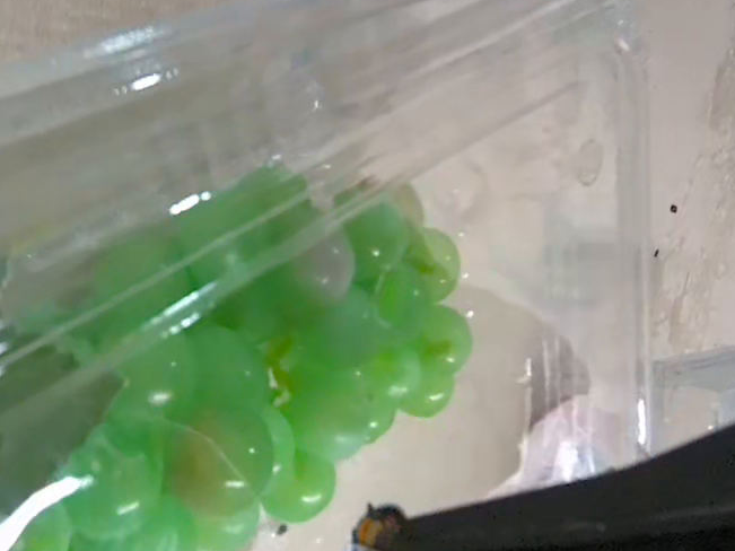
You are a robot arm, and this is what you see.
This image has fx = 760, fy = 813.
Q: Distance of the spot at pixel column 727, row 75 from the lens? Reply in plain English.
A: Seen from the camera, the spot at pixel column 727, row 75 lies at a depth of 52.7 centimeters.
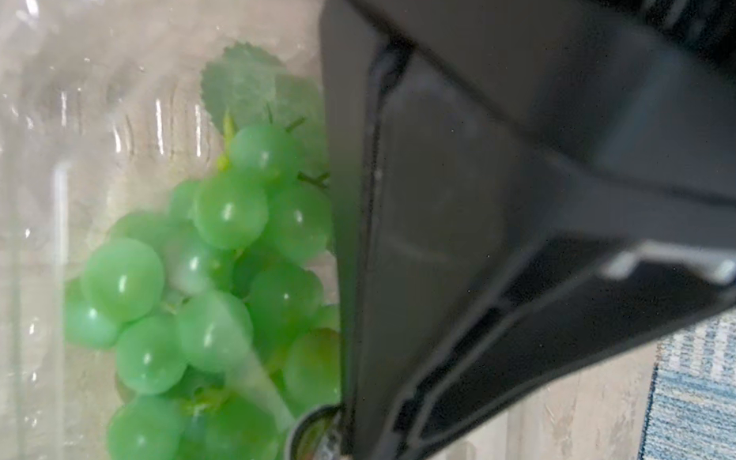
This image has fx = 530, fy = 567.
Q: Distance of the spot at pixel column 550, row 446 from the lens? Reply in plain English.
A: Seen from the camera, the spot at pixel column 550, row 446 lies at a depth of 32.7 centimeters.
